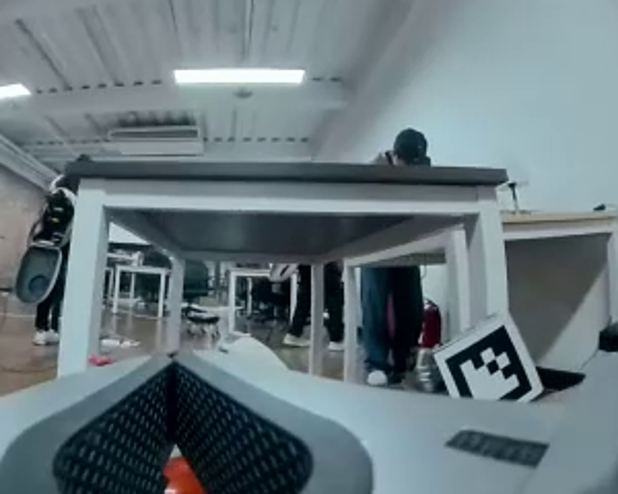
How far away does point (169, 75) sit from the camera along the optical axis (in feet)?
9.878

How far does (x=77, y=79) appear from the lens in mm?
2653

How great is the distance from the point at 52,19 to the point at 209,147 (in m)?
3.059

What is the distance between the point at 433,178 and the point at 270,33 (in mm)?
2972

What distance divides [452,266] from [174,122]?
4268 mm

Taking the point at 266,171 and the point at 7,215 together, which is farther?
the point at 7,215

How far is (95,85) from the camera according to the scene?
9.389 ft

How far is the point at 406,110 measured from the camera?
2.849 m

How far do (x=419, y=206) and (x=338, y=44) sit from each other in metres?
3.196

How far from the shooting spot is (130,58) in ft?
8.511

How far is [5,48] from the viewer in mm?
1766

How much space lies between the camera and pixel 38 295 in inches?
58.87

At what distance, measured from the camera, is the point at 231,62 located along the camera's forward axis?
302.6 centimetres

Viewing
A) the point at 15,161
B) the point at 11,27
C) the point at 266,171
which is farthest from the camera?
the point at 15,161

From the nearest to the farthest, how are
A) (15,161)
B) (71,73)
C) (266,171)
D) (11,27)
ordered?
(266,171) → (11,27) → (71,73) → (15,161)

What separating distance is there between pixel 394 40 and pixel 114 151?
4.157 metres

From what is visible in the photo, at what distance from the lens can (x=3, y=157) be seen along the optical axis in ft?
9.885

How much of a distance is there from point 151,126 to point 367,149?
3051mm

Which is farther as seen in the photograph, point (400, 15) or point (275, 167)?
point (400, 15)

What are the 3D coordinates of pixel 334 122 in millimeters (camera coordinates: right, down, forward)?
(441, -1748, 4424)

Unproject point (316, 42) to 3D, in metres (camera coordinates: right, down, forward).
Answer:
(0.216, -2.098, 2.957)

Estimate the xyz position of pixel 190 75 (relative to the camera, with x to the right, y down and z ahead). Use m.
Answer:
(-0.947, -1.522, 2.335)
